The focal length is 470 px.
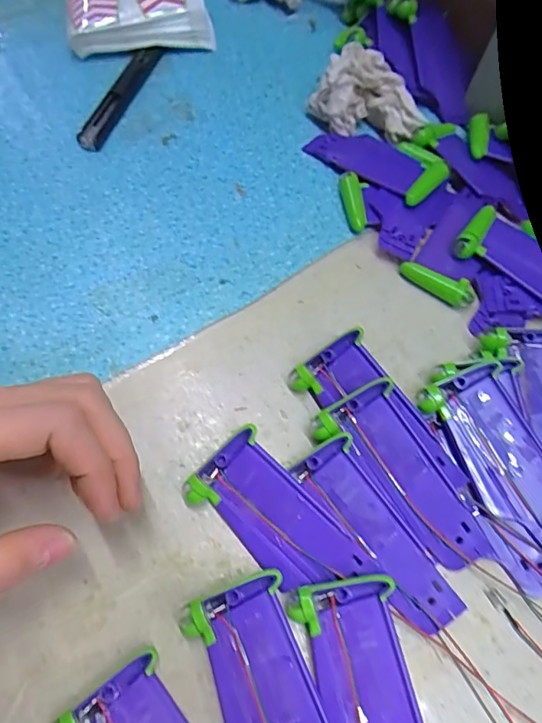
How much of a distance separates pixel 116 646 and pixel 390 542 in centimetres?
12.3

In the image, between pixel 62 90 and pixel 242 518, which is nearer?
pixel 242 518

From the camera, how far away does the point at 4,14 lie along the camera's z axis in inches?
14.08

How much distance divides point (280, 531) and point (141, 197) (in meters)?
0.216

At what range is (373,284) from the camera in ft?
0.909

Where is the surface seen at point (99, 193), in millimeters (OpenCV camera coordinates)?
(-107, -105, 290)

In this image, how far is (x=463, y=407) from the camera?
0.745ft

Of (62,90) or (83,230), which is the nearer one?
(83,230)

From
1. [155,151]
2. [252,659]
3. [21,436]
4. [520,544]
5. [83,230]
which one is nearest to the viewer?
[21,436]

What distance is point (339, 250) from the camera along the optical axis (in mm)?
285

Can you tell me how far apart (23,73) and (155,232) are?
0.172 meters

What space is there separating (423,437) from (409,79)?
26.3 cm

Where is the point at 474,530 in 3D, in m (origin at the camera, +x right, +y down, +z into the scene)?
(0.092, 0.076, 0.210)

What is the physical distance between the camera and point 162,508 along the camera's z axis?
21.7 cm

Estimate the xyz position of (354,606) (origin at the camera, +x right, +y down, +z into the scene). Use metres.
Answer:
(0.035, 0.101, 0.193)

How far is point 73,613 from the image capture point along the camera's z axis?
196mm

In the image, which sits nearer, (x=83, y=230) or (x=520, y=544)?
(x=520, y=544)

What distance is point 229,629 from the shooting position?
19.1 cm

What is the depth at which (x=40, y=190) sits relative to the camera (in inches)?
11.31

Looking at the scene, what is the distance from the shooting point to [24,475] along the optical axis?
216mm

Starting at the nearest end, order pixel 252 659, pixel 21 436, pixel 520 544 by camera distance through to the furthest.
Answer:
pixel 21 436 < pixel 252 659 < pixel 520 544

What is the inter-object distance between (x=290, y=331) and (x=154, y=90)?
0.700ft

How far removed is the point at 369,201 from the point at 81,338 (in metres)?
0.189
